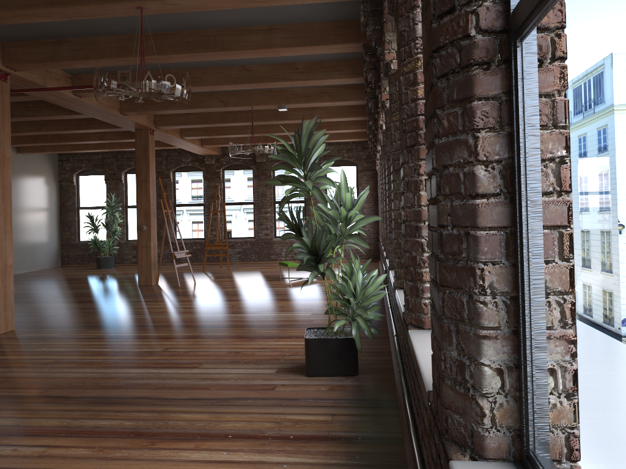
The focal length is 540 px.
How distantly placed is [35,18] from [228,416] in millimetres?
3877

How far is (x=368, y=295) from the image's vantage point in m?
4.25

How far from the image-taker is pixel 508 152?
127 centimetres

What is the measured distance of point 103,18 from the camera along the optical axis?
221 inches

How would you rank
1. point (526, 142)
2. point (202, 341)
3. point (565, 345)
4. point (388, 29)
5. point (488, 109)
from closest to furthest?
1. point (565, 345)
2. point (526, 142)
3. point (488, 109)
4. point (388, 29)
5. point (202, 341)

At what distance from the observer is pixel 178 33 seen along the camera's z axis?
6.05 meters

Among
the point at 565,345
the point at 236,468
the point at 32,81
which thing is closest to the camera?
the point at 565,345

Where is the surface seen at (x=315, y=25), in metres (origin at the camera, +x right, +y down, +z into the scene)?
(0.03, -2.00, 5.88)

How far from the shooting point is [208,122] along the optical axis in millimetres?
10526

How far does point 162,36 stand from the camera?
6065 mm

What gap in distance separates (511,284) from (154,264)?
10.2 m

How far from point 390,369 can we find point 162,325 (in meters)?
3.26

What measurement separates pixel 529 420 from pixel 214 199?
1466 centimetres

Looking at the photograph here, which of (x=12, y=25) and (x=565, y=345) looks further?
(x=12, y=25)

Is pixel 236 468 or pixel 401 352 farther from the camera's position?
pixel 401 352

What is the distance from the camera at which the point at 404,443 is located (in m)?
2.98

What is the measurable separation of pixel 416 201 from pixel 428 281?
0.41 metres

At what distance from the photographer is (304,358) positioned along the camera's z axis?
192 inches

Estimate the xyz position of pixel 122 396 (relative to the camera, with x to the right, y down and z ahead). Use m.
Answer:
(-1.39, 1.36, 3.95)

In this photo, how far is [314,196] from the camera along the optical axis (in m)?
15.2

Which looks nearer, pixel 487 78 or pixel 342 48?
pixel 487 78

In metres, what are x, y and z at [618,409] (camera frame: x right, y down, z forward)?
(0.44, 0.28, 0.77)

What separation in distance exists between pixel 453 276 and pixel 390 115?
313cm
